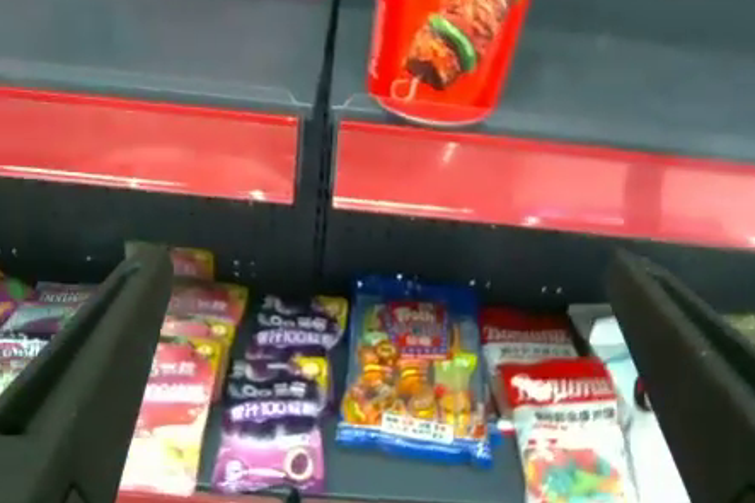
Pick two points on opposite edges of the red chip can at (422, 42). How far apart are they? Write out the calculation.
Real size ≈ 6.2 cm
Endpoints: (372, 36), (512, 53)
Apparent size = sqrt((512 - 372)^2 + (53 - 36)^2) = 141 px
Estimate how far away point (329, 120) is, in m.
0.254
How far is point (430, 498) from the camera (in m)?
0.552
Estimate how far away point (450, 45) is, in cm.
22.8
